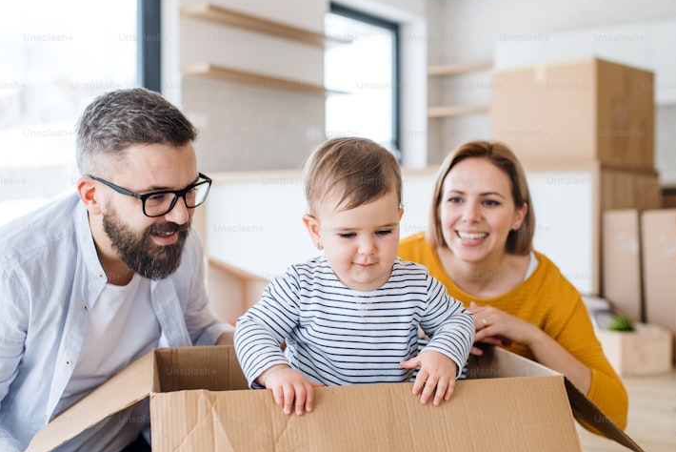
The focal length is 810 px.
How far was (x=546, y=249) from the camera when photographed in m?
3.68

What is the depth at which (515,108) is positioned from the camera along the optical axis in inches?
150

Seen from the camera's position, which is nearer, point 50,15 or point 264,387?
point 264,387

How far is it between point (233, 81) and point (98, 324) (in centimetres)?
394

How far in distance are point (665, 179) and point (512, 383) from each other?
18.6 feet

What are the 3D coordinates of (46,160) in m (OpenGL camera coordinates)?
(-1.62, 0.36, -4.60)

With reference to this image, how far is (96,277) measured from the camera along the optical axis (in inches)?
52.8

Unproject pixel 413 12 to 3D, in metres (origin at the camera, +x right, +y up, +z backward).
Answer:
(0.66, 1.85, -7.02)

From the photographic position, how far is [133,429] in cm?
150

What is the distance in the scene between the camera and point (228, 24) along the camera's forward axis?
5.06m

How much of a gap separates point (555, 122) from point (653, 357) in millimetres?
1132

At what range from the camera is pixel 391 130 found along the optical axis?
287 inches

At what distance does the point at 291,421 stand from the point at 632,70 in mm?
3373

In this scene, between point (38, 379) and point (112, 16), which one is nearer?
point (38, 379)

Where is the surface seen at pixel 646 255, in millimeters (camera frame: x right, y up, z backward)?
(1360, -127, -3476)

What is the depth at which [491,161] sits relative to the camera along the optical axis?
1.77 meters

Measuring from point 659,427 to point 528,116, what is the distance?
1.70 metres

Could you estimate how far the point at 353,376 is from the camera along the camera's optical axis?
4.33 ft

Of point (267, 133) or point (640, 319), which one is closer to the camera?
point (640, 319)

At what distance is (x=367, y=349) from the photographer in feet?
4.30

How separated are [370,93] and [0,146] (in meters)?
3.30

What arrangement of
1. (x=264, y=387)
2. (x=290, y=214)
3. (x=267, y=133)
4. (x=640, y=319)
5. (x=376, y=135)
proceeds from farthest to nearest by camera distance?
(x=376, y=135) → (x=267, y=133) → (x=290, y=214) → (x=640, y=319) → (x=264, y=387)

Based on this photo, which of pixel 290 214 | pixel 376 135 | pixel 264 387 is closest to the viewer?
pixel 264 387
